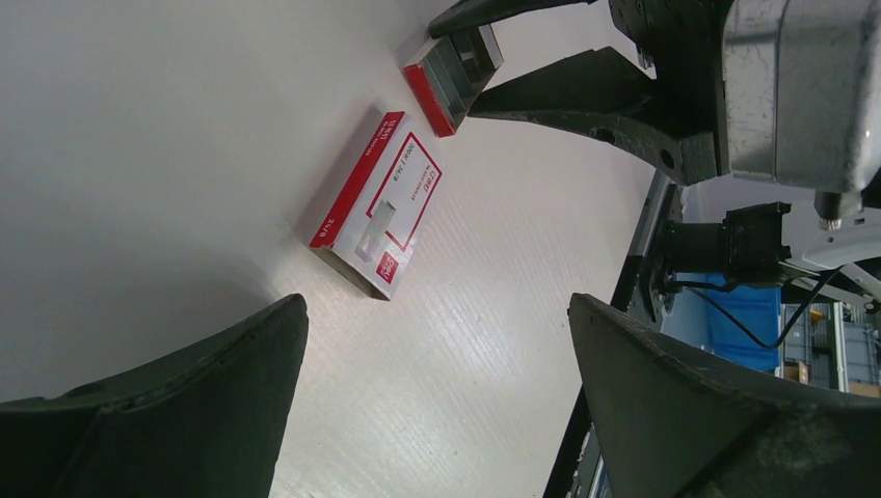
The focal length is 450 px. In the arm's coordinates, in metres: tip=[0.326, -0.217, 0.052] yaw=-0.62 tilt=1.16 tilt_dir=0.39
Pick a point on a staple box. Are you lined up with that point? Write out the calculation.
Staple box: at (365, 238)
Spot straight below the gripper: (349, 297)
Gap right in the picture: about -0.003 m
Gap up in the picture: about 0.023 m
Picture right, in the arm's axes = (cos(yaw), sin(yaw)) = (cos(-0.62), sin(-0.62)) = (0.814, -0.581)
Picture up, in the arm's axes = (-sin(yaw), cos(yaw)) = (0.581, 0.814)
Move = gap right * picture right + gap up * picture up = -0.003 * (0.814, -0.581) + 0.023 * (0.581, 0.814) = (0.011, 0.020) m
Goal = tip + move = (0.326, -0.217) + (0.011, 0.020) = (0.337, -0.197) m
Distance to move = sqrt(0.011^2 + 0.020^2) = 0.023 m
Lined up (within 0.02 m)? 0.023 >= 0.02, so no
